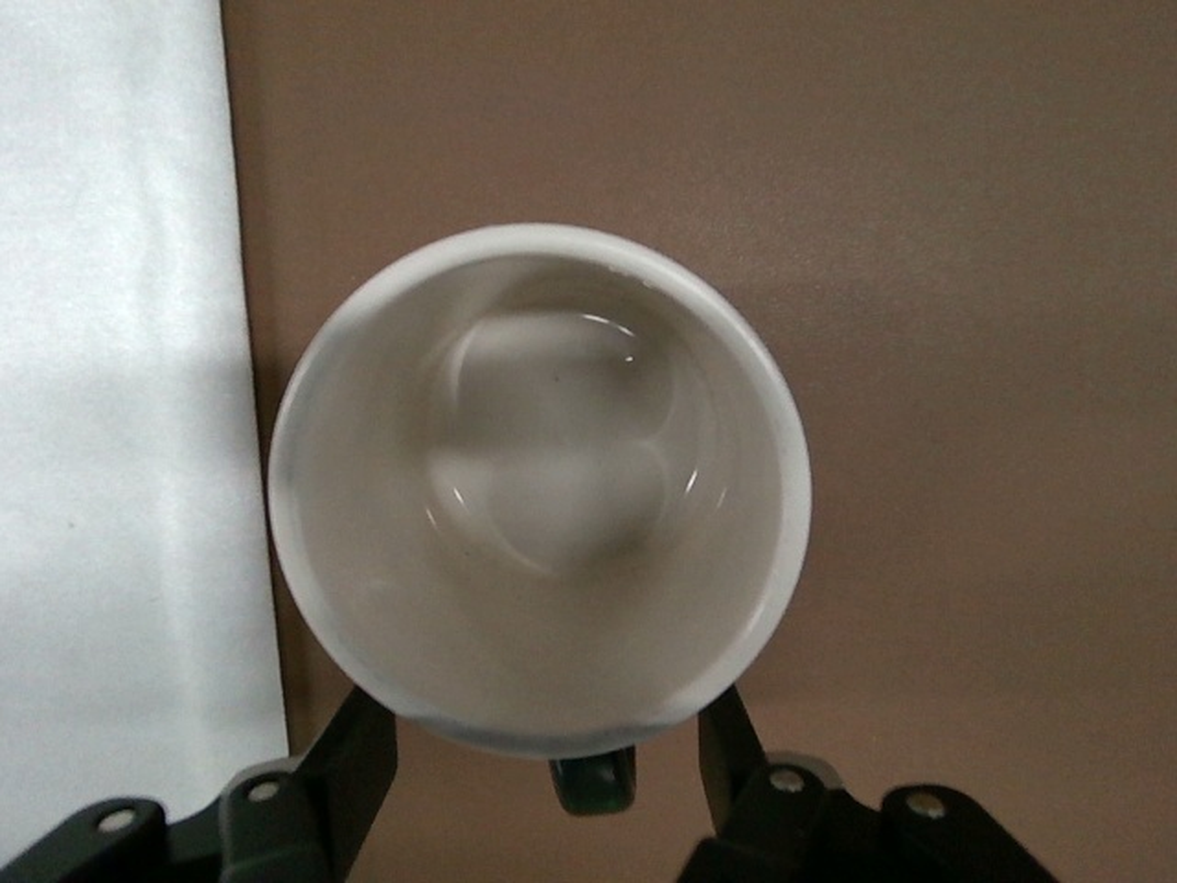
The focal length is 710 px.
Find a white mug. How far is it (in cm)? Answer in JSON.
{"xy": [541, 460], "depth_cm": 20.8}
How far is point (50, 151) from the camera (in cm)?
20.1
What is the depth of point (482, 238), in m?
0.141
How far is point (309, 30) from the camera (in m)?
0.194
